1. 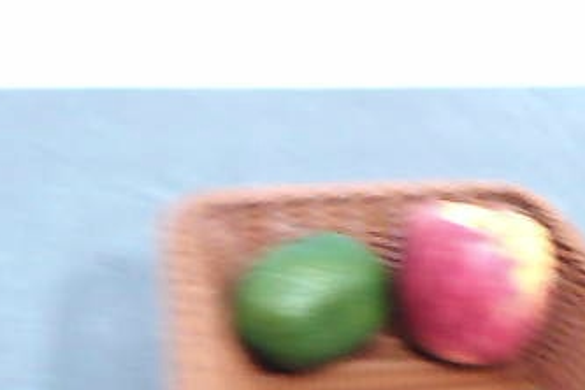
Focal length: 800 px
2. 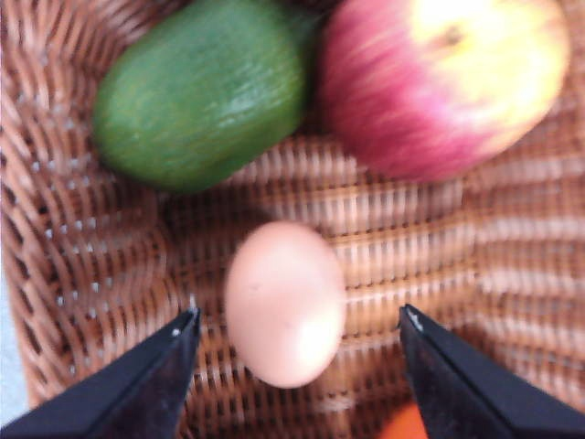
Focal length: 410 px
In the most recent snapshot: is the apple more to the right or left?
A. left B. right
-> B
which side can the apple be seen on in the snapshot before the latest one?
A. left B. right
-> B
